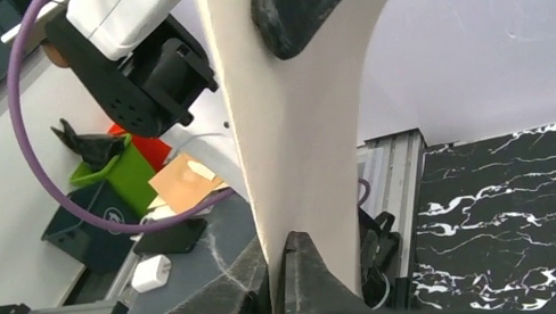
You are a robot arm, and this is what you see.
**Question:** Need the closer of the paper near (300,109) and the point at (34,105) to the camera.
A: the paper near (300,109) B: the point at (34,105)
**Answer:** A: the paper near (300,109)

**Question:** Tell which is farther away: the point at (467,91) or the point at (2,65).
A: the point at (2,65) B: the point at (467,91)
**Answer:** A: the point at (2,65)

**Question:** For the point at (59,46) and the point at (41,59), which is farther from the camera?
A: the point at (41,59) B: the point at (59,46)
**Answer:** A: the point at (41,59)

